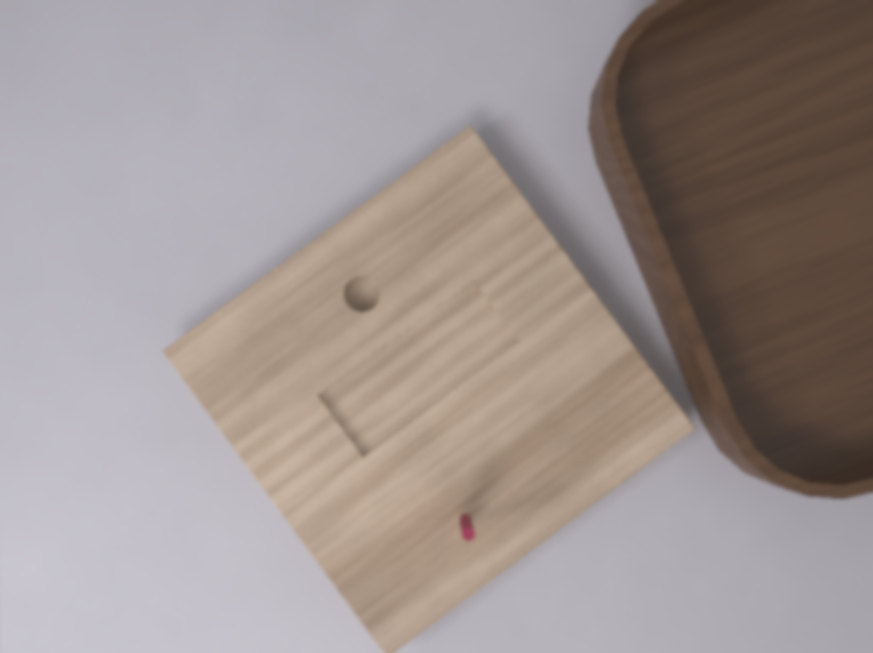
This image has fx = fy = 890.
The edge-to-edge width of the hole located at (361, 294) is 13 millimetres.
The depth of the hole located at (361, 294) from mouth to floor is 7 millimetres.
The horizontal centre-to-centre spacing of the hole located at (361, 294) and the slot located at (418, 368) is 34 millimetres.
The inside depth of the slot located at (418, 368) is 3 millimetres.
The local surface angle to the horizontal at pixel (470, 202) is 0 degrees.
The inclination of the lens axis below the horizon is 87 degrees.
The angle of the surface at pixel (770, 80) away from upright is 90 degrees.
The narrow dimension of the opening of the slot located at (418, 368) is 28 millimetres.
